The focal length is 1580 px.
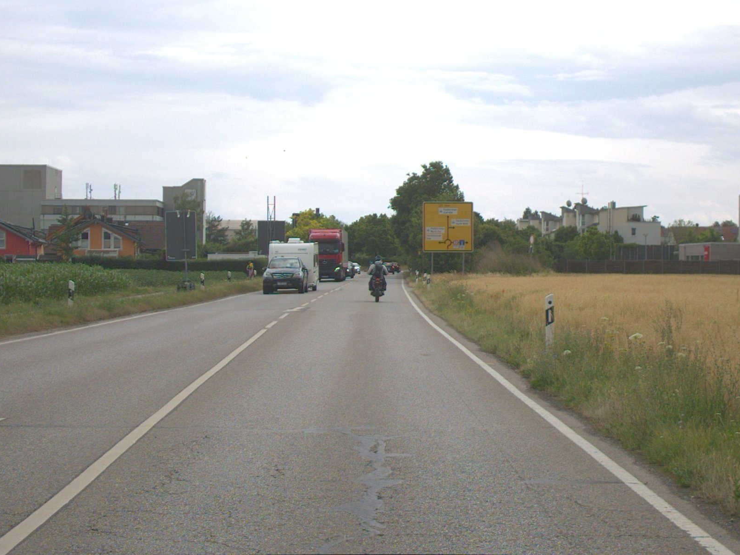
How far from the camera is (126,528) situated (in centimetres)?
899

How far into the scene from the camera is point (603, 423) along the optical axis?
15.3 meters

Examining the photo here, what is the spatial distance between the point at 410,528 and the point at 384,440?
4.31 metres

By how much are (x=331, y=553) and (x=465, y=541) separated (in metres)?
0.89

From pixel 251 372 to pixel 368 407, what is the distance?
4.86 metres

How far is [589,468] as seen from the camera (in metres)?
12.0

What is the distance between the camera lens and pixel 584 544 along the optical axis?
29.1ft

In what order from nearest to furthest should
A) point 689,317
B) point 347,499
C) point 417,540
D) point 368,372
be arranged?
point 417,540, point 347,499, point 368,372, point 689,317

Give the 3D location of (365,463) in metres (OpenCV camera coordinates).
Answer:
(-0.04, 1.40, 11.97)

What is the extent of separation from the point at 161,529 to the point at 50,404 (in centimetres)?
770

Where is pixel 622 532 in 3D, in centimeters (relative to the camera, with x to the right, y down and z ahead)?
(144, 144, 902)

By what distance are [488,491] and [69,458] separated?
3.33 m

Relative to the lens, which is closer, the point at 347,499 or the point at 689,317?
the point at 347,499

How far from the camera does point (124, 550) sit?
832 centimetres

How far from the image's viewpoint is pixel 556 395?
18.8m

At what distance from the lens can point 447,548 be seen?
8.52 m

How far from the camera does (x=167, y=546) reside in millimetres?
8543

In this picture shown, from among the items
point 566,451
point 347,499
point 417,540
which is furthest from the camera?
point 566,451

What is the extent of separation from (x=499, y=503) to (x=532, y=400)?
7769 mm

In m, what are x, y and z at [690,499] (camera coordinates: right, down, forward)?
(2.12, 1.46, 10.48)

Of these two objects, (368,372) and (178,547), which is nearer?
(178,547)

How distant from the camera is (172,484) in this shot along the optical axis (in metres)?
10.7

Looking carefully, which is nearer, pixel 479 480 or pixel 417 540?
pixel 417 540
